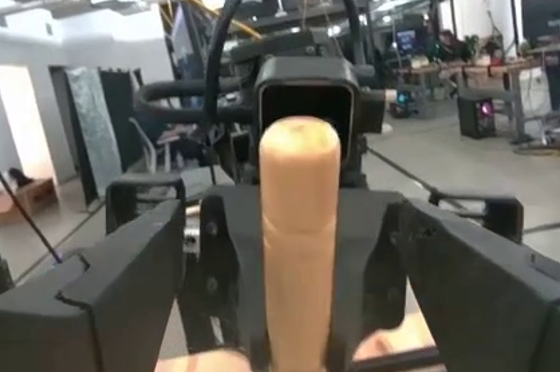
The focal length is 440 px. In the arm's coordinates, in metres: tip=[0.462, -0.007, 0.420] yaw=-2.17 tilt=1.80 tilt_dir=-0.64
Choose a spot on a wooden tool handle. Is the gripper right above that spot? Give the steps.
Wooden tool handle: pixel (299, 147)
Going straight down, the gripper lands at: (312, 331)
Offset right in the picture ≈ 0.002 m
Offset up in the picture ≈ -0.018 m (measured parallel to the ground, though from here the point appears above the landing spot)
Picture right, in the arm's axes = (cos(yaw), sin(yaw)) = (cos(-2.17), sin(-2.17)) = (-0.564, -0.826)
Picture up, in the arm's axes = (-sin(yaw), cos(yaw)) = (0.826, -0.564)
Move = offset right · picture right + offset up · picture up = 0.002 · (-0.564, -0.826) + (-0.018) · (0.826, -0.564) = (-0.016, 0.008) m
Goal = tip + move = (0.462, -0.007) + (-0.016, 0.008) = (0.446, 0.001) m
Distance to move = √((-0.016)² + 0.008²) = 0.018 m
Lined up (within 0.02 m)? 0.018 < 0.02, so yes
